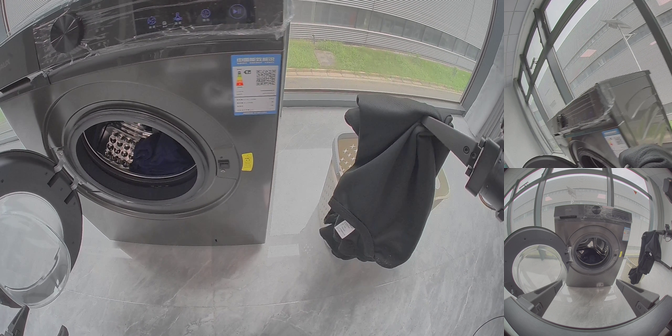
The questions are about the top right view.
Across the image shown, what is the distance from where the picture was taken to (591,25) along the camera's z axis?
4.234ft

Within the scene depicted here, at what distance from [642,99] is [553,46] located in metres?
1.920

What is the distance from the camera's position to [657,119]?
39.0 centimetres

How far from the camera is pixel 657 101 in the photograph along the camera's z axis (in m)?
0.460

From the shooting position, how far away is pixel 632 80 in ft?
1.284

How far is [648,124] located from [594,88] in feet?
0.779

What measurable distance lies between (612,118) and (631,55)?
0.839 metres

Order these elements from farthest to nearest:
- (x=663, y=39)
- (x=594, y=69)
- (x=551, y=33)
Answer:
1. (x=551, y=33)
2. (x=594, y=69)
3. (x=663, y=39)

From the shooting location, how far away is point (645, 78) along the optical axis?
1.557 feet

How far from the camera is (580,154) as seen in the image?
1.648 ft

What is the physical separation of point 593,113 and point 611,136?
0.083m

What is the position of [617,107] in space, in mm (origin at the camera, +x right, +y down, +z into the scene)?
(77, 63, 286)

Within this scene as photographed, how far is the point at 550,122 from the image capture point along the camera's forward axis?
657 millimetres

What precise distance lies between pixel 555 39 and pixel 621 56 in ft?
4.224

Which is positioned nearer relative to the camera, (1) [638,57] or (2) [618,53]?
(1) [638,57]

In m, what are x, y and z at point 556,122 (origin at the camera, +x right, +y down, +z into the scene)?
(-0.171, 0.186, 0.571)

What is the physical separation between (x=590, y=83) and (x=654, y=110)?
1071 millimetres

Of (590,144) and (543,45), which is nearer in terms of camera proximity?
(590,144)

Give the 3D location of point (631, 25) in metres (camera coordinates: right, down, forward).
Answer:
(0.343, -0.553, 0.924)

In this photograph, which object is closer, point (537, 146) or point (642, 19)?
point (642, 19)

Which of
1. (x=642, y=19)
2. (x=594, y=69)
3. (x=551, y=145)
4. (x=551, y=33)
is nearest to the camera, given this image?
(x=642, y=19)

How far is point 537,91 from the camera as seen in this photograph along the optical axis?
2967 millimetres

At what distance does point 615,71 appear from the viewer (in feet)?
3.699
